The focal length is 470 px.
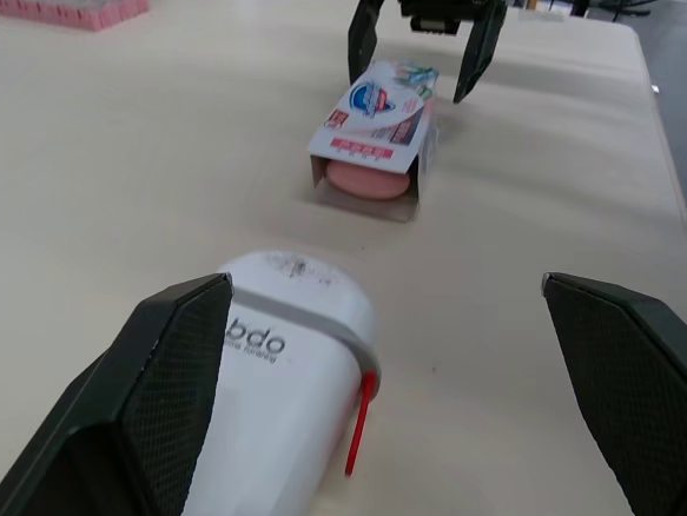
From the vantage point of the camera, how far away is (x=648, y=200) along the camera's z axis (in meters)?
0.28

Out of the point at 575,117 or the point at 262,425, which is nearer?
the point at 262,425

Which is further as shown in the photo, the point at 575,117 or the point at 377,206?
the point at 575,117

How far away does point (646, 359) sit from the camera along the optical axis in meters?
0.07

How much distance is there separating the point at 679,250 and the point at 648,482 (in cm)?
23.1

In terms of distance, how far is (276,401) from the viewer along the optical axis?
12.3 cm

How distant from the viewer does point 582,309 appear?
0.09 m

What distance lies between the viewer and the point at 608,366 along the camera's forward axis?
0.255 feet

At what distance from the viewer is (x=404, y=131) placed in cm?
26.1

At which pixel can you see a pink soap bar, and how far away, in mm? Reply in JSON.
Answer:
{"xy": [371, 180], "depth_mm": 248}

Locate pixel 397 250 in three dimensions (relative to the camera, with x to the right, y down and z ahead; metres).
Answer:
(0.028, -0.004, 0.237)

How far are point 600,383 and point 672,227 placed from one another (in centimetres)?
23.7

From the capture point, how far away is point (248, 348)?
5.33 inches

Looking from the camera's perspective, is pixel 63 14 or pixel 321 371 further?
pixel 63 14

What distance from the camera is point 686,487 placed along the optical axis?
0.198 feet

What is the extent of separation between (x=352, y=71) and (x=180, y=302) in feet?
1.00

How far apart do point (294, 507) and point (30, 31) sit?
517 mm

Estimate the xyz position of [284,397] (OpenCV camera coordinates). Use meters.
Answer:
(-0.016, 0.037, 0.124)
